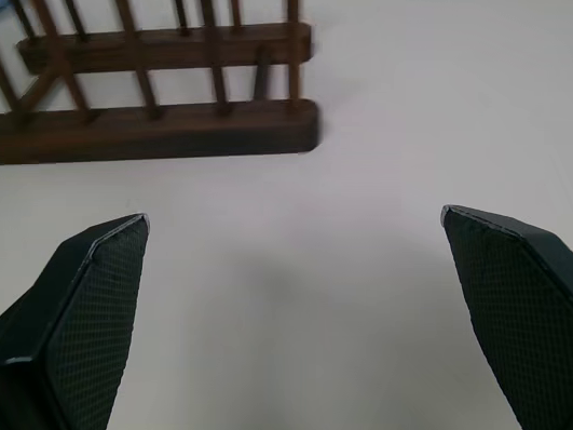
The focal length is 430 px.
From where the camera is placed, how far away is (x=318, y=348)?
0.147 metres

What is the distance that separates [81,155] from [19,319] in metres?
0.187

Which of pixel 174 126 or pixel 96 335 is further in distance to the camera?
pixel 174 126

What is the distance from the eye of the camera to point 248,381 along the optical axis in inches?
5.56

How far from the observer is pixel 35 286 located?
0.064m

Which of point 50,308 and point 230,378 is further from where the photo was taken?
point 230,378

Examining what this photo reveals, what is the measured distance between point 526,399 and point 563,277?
23 millimetres

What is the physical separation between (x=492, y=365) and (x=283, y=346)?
7.8cm

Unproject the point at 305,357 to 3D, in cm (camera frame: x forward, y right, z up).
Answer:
(14.6, 0.6, -4.8)

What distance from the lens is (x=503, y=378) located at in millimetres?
82

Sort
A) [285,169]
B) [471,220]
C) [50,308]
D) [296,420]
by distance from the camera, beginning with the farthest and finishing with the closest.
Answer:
1. [285,169]
2. [296,420]
3. [471,220]
4. [50,308]

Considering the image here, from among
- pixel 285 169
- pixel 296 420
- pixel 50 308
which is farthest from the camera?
pixel 285 169

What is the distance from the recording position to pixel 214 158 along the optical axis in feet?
0.737

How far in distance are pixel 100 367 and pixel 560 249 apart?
81mm

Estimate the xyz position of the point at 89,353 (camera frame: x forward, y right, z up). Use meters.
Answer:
(0.067, -0.032, -0.022)

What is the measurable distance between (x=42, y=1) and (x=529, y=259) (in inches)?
8.60

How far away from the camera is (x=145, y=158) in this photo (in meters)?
0.225

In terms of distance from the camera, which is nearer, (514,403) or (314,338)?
(514,403)

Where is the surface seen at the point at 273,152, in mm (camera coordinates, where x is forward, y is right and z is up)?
(225, -7, 33)

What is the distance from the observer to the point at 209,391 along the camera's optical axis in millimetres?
138

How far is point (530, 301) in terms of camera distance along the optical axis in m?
0.074

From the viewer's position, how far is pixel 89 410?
6.7cm

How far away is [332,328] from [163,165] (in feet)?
0.411
